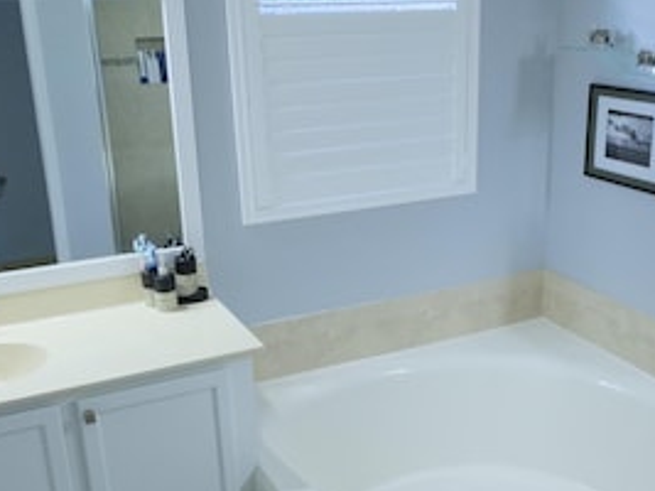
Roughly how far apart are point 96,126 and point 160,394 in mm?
792

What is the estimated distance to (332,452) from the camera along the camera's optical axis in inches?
114

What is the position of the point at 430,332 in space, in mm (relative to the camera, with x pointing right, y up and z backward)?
(378, -318, -3199)

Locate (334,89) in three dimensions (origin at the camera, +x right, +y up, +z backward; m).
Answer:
(0.03, 0.49, -2.81)

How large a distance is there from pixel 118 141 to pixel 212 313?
0.55 m

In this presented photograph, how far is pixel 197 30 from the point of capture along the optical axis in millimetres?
2607

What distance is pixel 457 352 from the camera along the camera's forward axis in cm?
313

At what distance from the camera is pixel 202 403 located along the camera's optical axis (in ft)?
7.62

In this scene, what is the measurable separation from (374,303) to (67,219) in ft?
3.47

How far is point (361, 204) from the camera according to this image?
2946 millimetres

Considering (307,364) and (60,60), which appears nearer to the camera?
(60,60)

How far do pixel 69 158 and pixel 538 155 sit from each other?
1620mm

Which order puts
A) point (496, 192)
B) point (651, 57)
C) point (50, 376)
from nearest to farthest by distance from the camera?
point (50, 376) < point (651, 57) < point (496, 192)

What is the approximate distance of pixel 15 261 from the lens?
8.34 ft

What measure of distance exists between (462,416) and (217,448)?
103cm

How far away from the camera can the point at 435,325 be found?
126 inches

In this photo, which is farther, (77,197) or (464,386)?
(464,386)

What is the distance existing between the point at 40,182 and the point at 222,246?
57 cm

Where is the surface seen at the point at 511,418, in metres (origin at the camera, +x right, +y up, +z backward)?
(0.65, -0.61, -3.05)

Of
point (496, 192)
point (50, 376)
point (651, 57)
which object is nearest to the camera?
point (50, 376)

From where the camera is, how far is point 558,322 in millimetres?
3285

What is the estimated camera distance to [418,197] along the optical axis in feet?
9.95

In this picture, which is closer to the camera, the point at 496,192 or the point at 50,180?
the point at 50,180
